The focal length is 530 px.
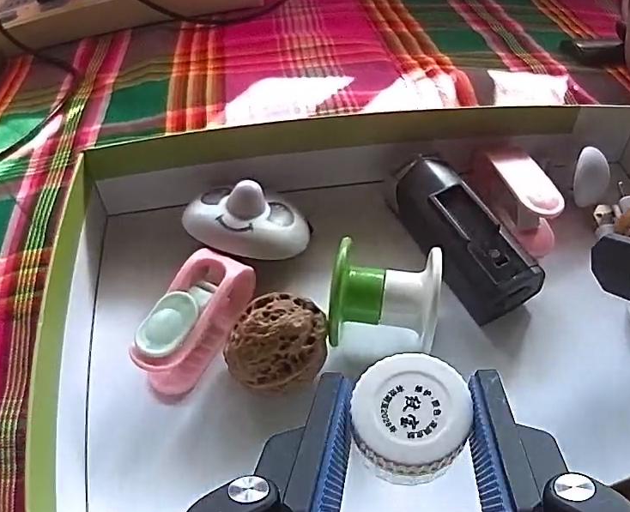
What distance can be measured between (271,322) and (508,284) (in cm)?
7.5

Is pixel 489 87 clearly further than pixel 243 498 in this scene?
Yes

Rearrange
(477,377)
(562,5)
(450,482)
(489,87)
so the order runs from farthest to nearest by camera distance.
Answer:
(562,5) → (489,87) → (450,482) → (477,377)

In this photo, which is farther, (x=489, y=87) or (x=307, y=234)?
(x=489, y=87)

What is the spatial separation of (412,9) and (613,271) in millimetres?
267

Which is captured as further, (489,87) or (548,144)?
(489,87)

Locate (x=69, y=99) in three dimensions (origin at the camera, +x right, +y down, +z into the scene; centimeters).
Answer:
(-14.4, -8.7, 27.3)

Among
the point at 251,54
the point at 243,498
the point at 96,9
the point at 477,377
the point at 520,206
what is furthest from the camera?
the point at 96,9

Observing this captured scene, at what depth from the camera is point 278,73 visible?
0.904ft

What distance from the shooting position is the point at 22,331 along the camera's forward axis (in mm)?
176

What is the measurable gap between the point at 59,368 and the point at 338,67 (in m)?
0.216

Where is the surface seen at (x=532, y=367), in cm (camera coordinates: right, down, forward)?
(7.0, 3.7, 15.9)

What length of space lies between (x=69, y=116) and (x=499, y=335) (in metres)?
0.242

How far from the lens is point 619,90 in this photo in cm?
27.4

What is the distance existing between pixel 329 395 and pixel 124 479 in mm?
76

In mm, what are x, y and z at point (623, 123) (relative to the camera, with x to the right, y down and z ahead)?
(137, -61, 203)

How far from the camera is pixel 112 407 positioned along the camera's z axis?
0.505 feet

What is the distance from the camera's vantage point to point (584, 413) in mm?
147

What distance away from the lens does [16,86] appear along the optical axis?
293 millimetres

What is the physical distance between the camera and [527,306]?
174mm

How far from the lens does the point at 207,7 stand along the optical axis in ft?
1.075

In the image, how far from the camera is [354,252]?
192 mm

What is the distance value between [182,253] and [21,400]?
0.081 meters
